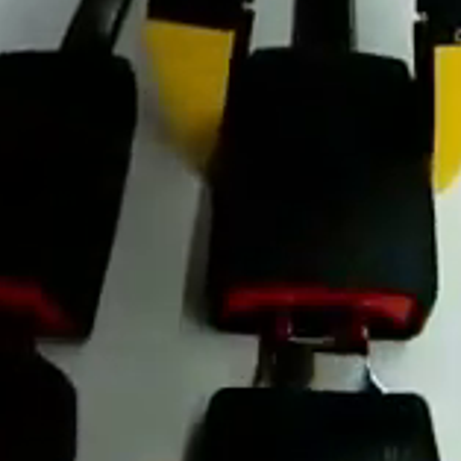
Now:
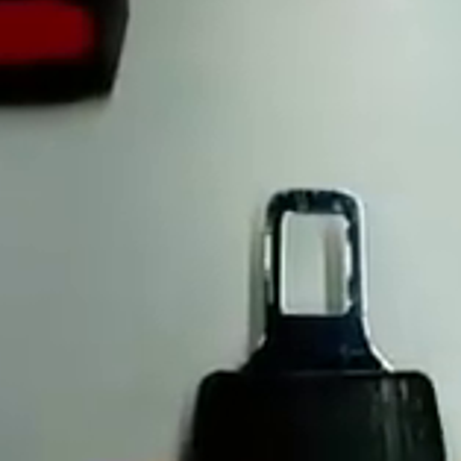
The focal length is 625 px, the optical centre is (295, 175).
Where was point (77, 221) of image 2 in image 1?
out of view
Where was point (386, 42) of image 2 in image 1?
out of view
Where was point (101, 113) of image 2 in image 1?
out of view
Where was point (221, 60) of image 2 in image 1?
out of view
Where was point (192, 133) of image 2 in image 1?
out of view
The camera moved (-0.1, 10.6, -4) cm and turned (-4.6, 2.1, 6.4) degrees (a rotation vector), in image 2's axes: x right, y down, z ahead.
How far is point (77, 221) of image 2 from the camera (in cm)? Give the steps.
Match in image 1: out of view, so can't triangulate
Depth ≈ 15.5 cm
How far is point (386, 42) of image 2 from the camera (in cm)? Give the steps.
Match in image 1: out of view, so can't triangulate
Depth ≈ 18.2 cm
